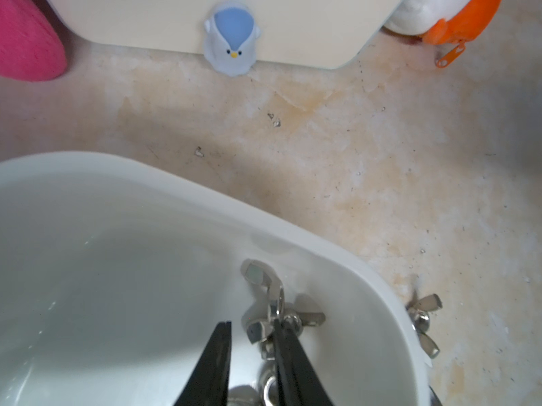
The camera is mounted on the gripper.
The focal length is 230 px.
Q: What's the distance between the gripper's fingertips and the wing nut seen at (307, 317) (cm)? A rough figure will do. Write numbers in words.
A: four centimetres
